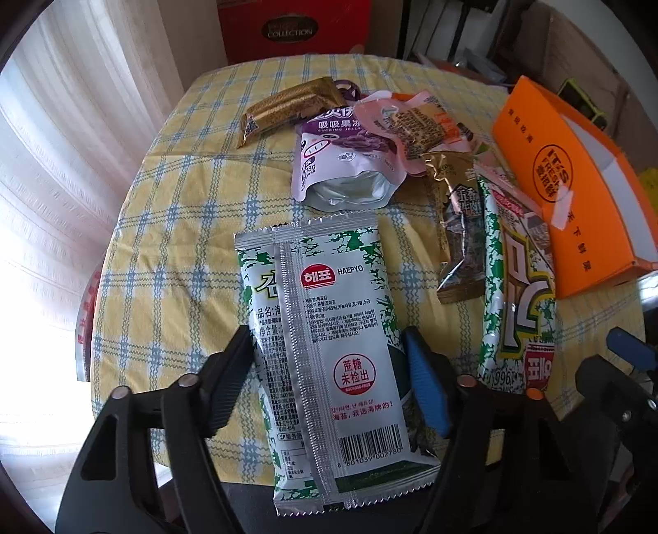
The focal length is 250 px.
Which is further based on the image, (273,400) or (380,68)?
(380,68)

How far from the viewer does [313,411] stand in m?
0.09

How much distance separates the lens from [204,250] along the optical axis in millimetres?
137

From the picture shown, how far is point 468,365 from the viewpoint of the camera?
0.11 metres

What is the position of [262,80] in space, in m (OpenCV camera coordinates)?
(-0.069, -0.197, 0.212)

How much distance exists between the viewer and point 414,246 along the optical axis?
0.14 meters

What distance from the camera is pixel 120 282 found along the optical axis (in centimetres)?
13.2

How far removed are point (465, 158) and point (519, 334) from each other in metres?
0.10

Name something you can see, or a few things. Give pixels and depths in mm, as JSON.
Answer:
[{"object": "checked tablecloth", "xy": [177, 254], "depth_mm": 136}, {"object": "purple jelly pouch", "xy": [341, 164], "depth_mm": 126}, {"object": "silver seaweed packet", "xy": [329, 357], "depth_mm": 97}, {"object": "gold wrapper", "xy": [288, 109], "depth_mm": 157}]

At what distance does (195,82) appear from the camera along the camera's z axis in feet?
0.74

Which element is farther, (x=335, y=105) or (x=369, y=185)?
(x=335, y=105)

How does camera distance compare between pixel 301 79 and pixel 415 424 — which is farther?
pixel 301 79

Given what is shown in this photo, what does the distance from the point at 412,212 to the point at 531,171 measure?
119 millimetres

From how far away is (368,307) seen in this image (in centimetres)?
10.6

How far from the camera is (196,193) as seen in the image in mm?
152

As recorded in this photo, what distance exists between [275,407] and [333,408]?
0.91 inches

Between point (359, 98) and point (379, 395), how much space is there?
19.7 cm

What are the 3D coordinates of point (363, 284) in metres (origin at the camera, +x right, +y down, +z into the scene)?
(0.016, 0.008, 0.111)
